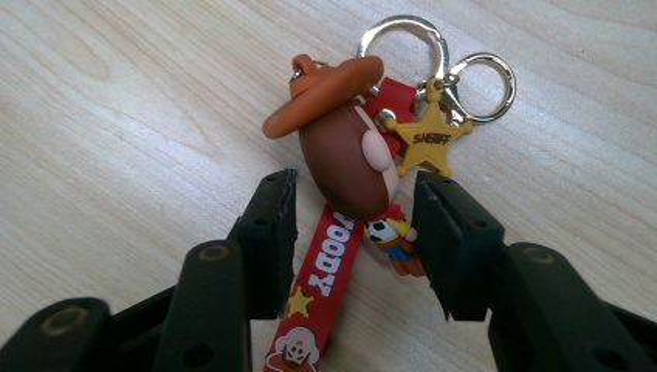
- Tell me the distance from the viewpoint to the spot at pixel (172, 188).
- 12cm
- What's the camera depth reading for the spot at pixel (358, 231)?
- 11cm
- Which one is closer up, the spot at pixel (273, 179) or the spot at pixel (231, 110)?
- The spot at pixel (273, 179)
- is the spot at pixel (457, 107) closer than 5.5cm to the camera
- No
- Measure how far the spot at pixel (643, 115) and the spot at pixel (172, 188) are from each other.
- 17cm
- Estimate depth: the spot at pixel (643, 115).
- 11cm
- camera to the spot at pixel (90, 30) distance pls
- 12cm
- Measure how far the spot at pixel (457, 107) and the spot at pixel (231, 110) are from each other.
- 8cm
